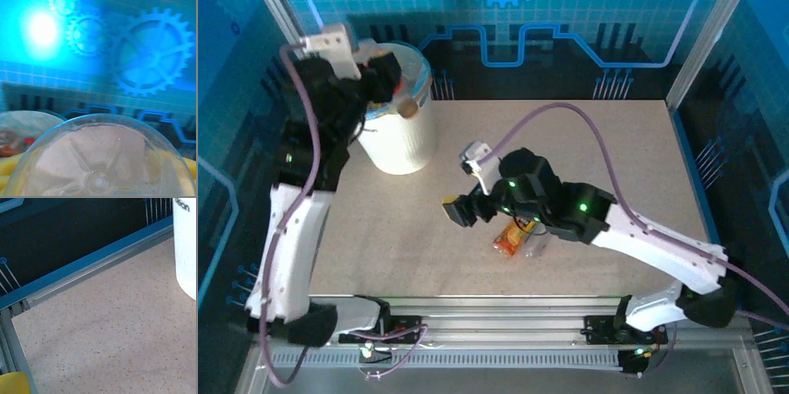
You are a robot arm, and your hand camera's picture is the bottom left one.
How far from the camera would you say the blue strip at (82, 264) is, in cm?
72.3
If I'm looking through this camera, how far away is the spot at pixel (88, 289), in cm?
63.0
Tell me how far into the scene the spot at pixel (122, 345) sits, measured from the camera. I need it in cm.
50.7
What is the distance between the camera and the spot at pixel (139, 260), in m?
0.663
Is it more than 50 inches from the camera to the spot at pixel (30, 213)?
No
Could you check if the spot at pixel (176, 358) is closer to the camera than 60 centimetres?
Yes
